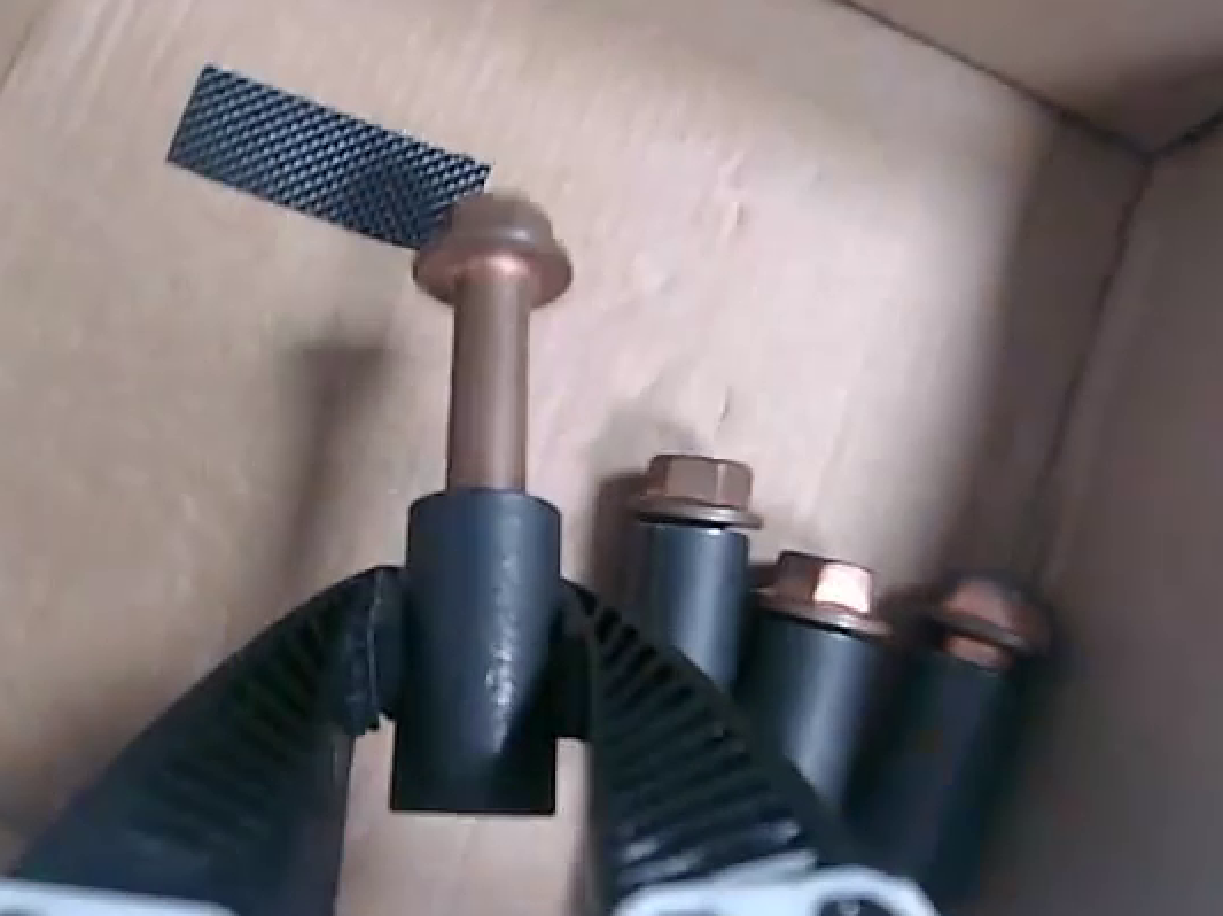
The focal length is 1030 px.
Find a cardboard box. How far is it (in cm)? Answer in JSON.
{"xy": [106, 437], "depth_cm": 16.2}
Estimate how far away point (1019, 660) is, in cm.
15.1
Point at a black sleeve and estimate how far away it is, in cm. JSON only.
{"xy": [476, 701], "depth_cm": 12.1}
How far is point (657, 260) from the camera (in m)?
0.171
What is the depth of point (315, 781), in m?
0.094
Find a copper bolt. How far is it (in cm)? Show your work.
Position in the image: (494, 356)
Endpoints: (492, 193), (492, 487)
Apparent span = 487 - 193 = 294 px
Actual span ≈ 4.0 cm
Depth = focal length * actual span / apparent span = 1030 * 4.0 / 294 = 14.0 cm
